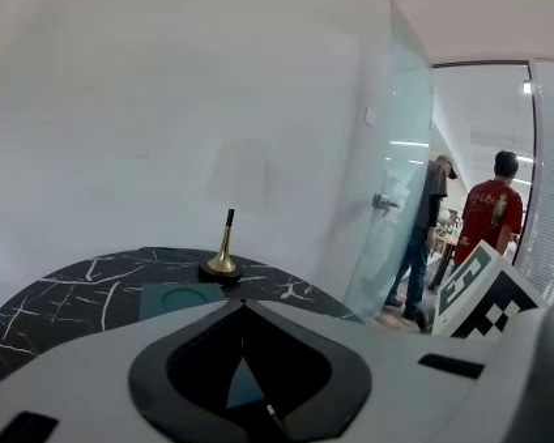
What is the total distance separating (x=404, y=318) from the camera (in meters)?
1.899

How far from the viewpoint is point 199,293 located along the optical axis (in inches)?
13.32

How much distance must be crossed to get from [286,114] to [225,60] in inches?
11.65

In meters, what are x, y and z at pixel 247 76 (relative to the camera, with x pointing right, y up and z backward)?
(-0.084, 0.490, -0.561)

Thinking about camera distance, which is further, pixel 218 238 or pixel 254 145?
pixel 218 238

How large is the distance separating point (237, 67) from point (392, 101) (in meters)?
1.030

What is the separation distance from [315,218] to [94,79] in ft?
3.247

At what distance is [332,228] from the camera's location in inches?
41.18

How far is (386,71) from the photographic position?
96.3cm

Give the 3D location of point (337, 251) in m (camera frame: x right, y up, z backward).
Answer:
(0.348, -0.173, -1.134)

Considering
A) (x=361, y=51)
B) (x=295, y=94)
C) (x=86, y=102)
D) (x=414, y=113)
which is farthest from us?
(x=414, y=113)

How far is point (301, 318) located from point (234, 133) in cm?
63.0

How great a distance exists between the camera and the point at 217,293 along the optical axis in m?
0.355

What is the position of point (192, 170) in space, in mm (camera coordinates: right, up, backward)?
(-260, 158, -561)

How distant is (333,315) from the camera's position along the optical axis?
0.488 m

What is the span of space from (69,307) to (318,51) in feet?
3.816

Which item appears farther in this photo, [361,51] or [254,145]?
[361,51]

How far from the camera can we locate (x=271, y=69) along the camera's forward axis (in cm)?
60.0

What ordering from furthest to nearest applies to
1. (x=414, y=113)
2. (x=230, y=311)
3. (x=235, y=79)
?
(x=414, y=113), (x=235, y=79), (x=230, y=311)

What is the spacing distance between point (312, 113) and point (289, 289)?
0.686 meters

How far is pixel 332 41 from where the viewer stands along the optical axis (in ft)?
2.330

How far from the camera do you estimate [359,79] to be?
2.859ft

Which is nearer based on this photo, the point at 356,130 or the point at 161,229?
the point at 161,229
